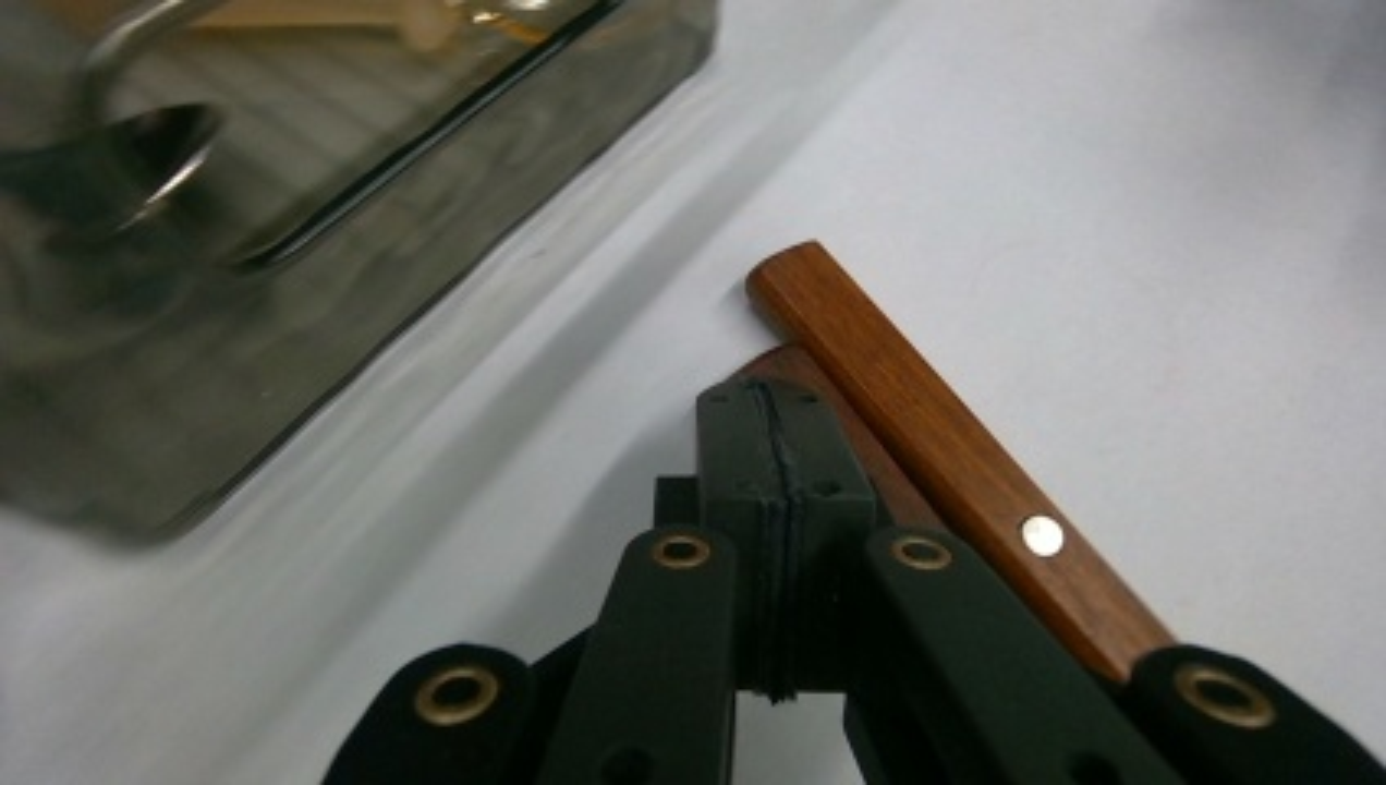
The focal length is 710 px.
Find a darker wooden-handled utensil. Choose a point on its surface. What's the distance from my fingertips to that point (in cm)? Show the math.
Where the fingertips would meet: at (757, 433), depth ≈ 11.2 cm
Darker wooden-handled utensil: at (985, 495), depth ≈ 9.2 cm
Forward = object depth − fingertip depth = 9.2 − 11.2 = -2.0 cm
Right of the fingertips ≈ 2.8 cm
Down from the fingertips ≈ 0.7 cm
Straight-line distance = √(forward² + right² + down²) = √((-2.0)² + 2.8² + 0.7²) = 3.5 cm
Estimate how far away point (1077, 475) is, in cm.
11.6
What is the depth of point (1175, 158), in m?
0.15
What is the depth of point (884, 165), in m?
0.15
